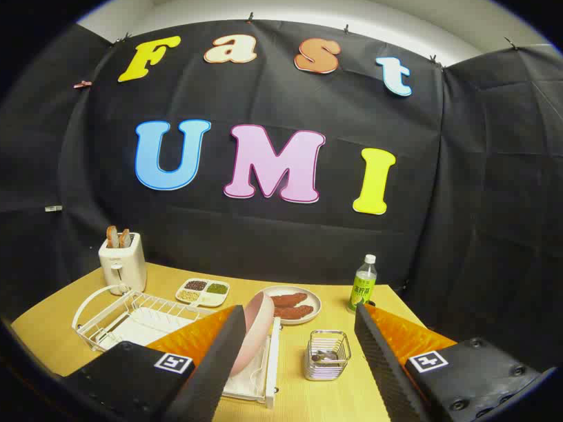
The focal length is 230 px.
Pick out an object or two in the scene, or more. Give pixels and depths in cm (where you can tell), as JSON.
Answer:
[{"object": "desk", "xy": [312, 414]}, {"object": "bottle", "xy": [363, 283], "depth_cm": 55.3}, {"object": "dish rack", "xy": [133, 322], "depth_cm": 41.1}, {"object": "basket", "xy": [327, 355], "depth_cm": 36.2}, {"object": "plate", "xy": [256, 332]}, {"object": "toaster", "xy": [122, 263], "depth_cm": 50.7}]

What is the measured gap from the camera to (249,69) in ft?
2.40

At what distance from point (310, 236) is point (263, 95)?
0.65m

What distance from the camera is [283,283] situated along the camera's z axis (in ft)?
2.70

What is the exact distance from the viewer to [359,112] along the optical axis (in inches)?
31.23

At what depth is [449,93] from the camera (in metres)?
0.77

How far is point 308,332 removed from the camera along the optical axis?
1.619 ft

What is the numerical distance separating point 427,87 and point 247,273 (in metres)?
1.32

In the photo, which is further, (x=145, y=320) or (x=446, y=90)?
(x=446, y=90)

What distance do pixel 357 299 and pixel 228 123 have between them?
0.80 m

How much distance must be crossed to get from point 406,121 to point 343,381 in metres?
1.08

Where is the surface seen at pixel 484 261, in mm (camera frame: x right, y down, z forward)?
(803, 230, 604)

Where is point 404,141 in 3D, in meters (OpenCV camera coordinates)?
(0.520, -0.353, 0.825)

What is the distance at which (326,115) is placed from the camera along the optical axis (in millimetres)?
784

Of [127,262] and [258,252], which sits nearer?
[127,262]

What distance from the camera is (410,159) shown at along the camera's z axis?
83.7 cm

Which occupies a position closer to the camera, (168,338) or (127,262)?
(168,338)

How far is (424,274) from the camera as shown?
0.88m
